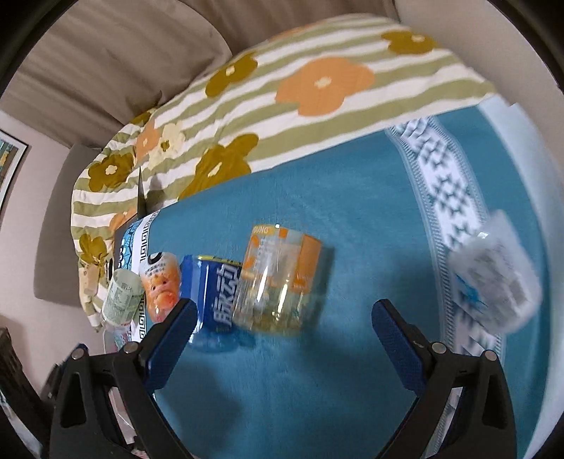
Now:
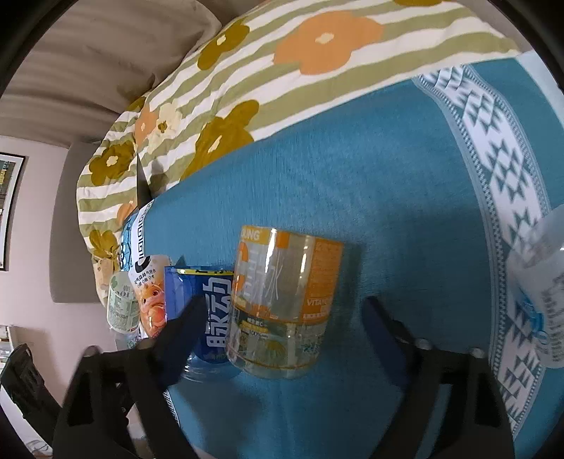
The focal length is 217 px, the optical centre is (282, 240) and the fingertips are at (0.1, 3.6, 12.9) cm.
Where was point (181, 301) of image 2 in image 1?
[196, 283]
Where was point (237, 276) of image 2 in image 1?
[248, 259]
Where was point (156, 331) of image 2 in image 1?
[162, 316]
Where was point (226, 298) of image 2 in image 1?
[232, 283]
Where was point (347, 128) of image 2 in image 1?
[331, 166]
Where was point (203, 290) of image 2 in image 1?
[217, 273]
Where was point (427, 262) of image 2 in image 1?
[383, 260]
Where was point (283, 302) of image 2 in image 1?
[281, 275]
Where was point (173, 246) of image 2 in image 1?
[180, 248]
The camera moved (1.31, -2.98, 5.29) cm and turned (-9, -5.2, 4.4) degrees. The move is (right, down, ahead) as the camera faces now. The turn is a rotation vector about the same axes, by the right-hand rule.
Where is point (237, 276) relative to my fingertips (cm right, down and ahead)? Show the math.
Same point in image 1: (248, 259)
Lens distortion: small
Without the rotation = (248, 259) rotated by (9, 5.2, -4.4) degrees = (268, 227)
Parallax in y = 227 − 276 = -49 px
Pixels from centre = 227 − 240 = -13 px
Depth = (focal length × move down − pixels from centre × move ahead) ÷ parallax = (217 × (-2.98) − (-13) × 5.29) ÷ (-49) = (-646.66 − (-68.77)) ÷ (-49) = -577.89 ÷ (-49) = 11.8 cm
Right of the camera = (x − centre x) × depth ÷ focal length = (237 − 282) × 11.8 ÷ 217 = -2.4 cm
Down from the camera = (y − centre y) × depth ÷ focal length = (276 − 240) × 11.8 ÷ 217 = 2.0 cm
From the fingertips = (right, down, depth) − fingertips = (-2.4, 2.0, 11.8) − (0.1, 3.6, 12.9) = (-2.5, -1.6, -1.1) cm
Would closing now pinch that exact spot? no
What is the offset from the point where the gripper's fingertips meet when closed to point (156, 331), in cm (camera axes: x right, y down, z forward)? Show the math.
Same point in image 1: (162, 316)
Lens distortion: too large to triangulate
Depth ≈ 16.3 cm
Right of the camera ≈ -11.6 cm
Down from the camera ≈ 8.4 cm
From the fingertips = (right, down, depth) − fingertips = (-11.6, 8.4, 16.3) − (0.1, 3.6, 12.9) = (-11.7, 4.8, 3.4) cm
Would closing now pinch that exact spot? no
